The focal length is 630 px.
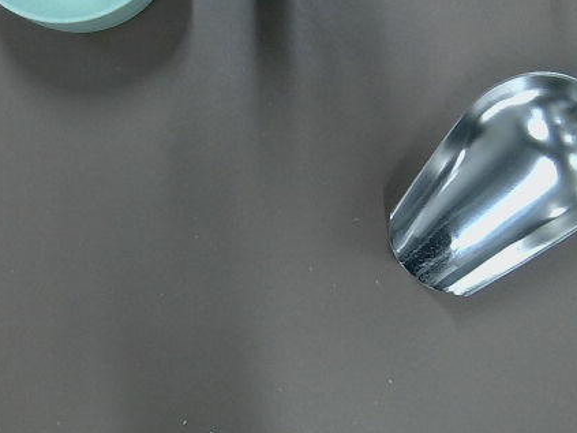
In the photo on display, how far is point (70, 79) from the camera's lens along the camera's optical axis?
429 millimetres

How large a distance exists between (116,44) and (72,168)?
90 mm

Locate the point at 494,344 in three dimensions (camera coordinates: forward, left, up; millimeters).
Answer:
(398, -130, -81)

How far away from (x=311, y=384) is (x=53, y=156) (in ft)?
0.748

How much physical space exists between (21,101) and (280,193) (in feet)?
0.615

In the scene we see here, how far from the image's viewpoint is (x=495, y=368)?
15.58 inches

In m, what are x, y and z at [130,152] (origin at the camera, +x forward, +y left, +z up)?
(0.421, 0.106, 0.043)

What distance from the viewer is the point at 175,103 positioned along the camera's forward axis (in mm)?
424

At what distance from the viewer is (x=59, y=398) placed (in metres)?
0.403

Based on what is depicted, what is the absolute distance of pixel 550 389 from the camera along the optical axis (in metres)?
0.393

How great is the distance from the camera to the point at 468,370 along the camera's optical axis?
39.6 cm

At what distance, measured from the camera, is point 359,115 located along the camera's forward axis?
1.374ft

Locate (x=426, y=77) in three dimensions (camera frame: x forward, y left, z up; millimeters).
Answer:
(420, -91, 92)

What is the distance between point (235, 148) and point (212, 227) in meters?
0.055

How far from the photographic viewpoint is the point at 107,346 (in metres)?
0.406

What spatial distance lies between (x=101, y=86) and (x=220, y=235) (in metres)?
0.130

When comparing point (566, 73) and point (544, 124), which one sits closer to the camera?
point (544, 124)

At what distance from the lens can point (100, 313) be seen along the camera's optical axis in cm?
40.9

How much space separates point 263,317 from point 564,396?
19.4 centimetres

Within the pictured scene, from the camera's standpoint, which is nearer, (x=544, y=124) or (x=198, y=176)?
(x=544, y=124)

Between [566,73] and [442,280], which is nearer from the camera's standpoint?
[442,280]
